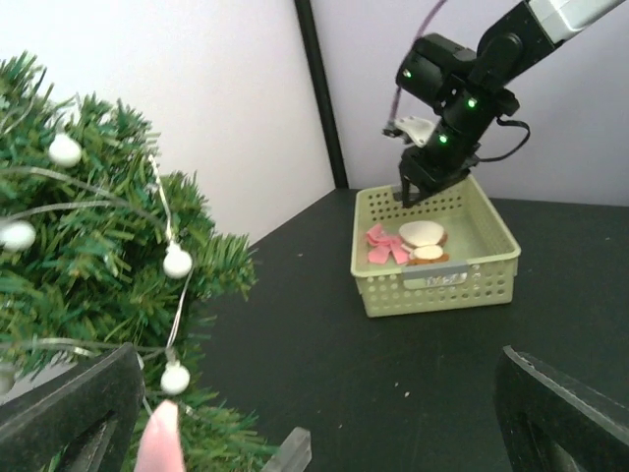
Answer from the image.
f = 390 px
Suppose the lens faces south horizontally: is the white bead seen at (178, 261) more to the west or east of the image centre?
east
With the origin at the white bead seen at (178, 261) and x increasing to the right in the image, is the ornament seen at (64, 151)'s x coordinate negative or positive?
negative
